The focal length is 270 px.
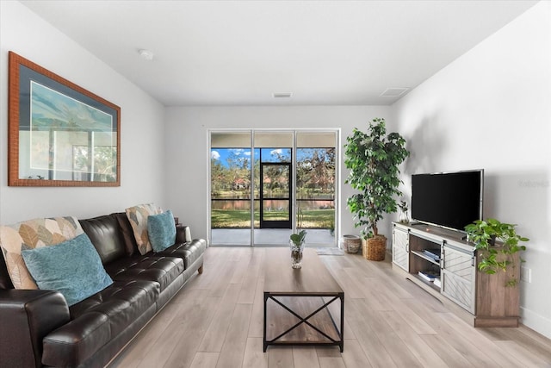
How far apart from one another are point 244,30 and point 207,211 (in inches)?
138

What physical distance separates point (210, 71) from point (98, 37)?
126cm

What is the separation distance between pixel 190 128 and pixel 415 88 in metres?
4.00

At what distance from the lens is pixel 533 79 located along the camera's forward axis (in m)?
2.37

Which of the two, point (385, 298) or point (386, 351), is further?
point (385, 298)

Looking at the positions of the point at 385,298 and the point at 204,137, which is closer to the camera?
the point at 385,298

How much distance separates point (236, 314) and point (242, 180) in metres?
3.09

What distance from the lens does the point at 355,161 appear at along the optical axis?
4344 millimetres

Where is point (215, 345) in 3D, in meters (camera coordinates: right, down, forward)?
(-0.47, 1.26, 2.12)

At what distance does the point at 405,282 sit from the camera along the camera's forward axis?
3514 millimetres

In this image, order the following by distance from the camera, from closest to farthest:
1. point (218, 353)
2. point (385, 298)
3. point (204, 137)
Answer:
point (218, 353), point (385, 298), point (204, 137)

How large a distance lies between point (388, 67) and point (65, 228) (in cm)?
392

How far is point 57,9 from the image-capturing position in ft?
7.85

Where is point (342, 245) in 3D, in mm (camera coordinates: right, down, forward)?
(1272, 1165, 5176)

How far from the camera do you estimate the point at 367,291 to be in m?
3.21

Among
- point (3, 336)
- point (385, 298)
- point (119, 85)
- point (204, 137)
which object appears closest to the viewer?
point (3, 336)

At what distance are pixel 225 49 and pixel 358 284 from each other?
3238 mm

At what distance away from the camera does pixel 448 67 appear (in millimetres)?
3479

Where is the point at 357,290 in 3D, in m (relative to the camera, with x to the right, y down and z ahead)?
(0.98, 1.27, 3.23)

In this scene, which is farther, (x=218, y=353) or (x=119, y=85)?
(x=119, y=85)

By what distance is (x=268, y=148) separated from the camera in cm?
538

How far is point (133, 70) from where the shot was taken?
364cm

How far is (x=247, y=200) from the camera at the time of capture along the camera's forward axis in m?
5.41
